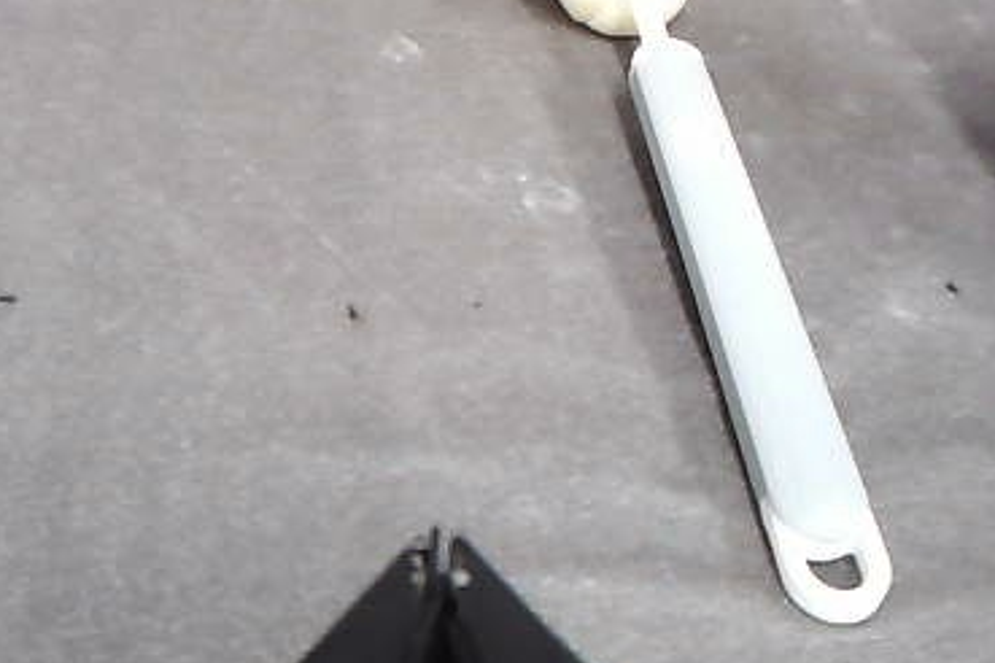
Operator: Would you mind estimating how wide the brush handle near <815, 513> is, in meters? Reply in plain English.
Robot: The width of the brush handle near <815, 513> is 0.020m.
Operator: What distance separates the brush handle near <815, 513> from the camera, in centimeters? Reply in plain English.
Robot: The brush handle near <815, 513> has a depth from the camera of 23.0cm.
